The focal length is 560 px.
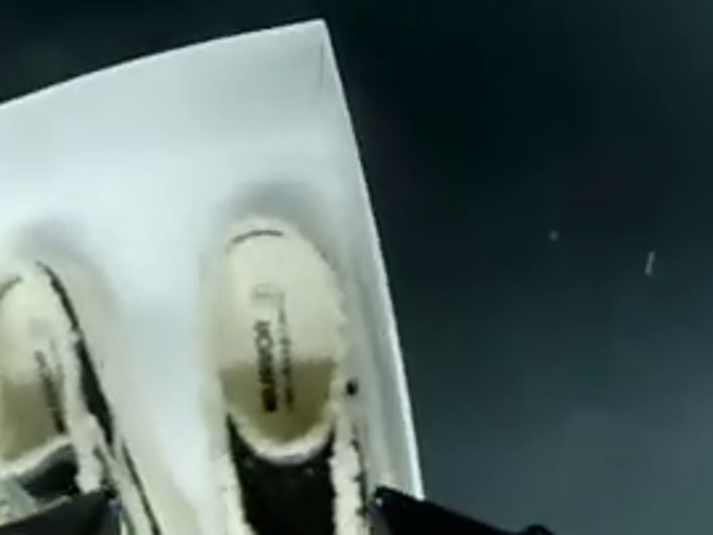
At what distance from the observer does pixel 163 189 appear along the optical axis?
1.027ft

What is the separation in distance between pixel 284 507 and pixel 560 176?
0.250 metres

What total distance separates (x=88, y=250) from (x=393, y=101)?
20.4cm

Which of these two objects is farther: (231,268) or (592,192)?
(592,192)

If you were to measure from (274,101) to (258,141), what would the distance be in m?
0.043

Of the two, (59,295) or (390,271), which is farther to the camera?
(390,271)

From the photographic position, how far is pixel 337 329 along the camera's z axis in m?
0.288

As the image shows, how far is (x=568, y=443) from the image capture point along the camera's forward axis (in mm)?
335

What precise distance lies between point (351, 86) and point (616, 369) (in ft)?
0.801

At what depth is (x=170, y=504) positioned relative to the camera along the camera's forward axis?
0.996ft

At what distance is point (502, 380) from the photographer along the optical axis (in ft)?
1.086

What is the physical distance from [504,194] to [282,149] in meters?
0.135

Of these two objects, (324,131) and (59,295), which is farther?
(324,131)

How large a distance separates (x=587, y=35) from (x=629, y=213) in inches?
4.73

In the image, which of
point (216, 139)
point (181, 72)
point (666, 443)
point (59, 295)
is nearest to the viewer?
point (181, 72)

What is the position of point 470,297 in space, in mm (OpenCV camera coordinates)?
(68, 17, 329)

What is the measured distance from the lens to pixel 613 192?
13.26 inches

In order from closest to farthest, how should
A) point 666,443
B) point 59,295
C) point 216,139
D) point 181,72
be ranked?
point 181,72, point 59,295, point 216,139, point 666,443

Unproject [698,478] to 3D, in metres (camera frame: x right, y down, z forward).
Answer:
(0.267, 0.148, 0.345)

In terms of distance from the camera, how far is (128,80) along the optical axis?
0.629 feet

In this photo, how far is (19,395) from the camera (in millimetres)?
281

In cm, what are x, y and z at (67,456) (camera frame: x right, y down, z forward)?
(-13.9, 9.4, 23.7)

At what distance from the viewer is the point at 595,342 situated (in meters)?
0.336
